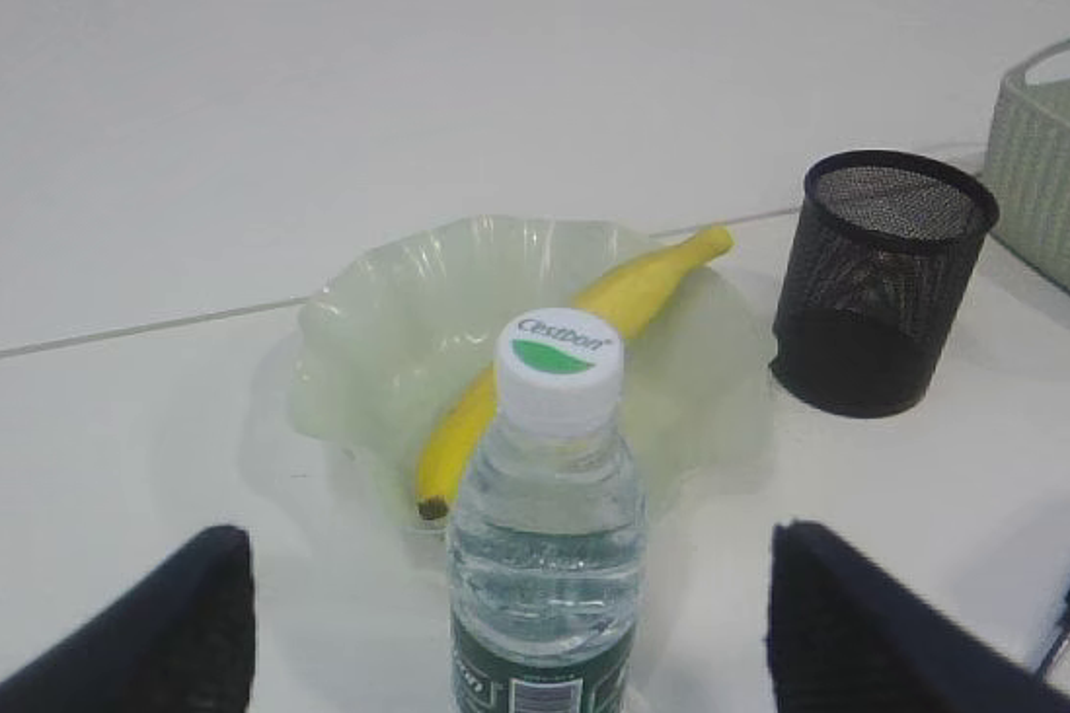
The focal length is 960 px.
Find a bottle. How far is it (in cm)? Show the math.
Pixel: (546, 517)
Edge pixels: (448, 547), (641, 561)
Apparent span = √((641 − 448)² + (561 − 547)²) = 194 px
True span ≈ 5.4 cm
Depth = focal length × true span / apparent span = 960 × 5.4 / 194 = 26.7 cm
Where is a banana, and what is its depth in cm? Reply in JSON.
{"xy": [638, 287], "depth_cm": 45.7}
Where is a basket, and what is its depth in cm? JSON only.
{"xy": [1049, 174], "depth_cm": 52.9}
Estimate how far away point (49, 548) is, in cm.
40.5
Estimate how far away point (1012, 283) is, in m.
0.556
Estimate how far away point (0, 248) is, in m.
0.577
